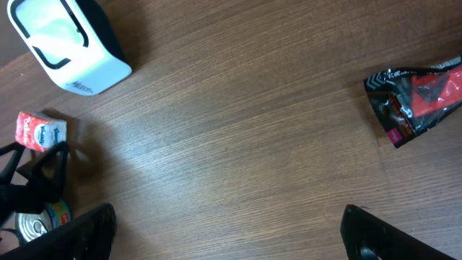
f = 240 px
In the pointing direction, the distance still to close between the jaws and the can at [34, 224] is 18 cm.
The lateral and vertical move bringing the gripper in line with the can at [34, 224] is 29 cm to the left and 20 cm down.
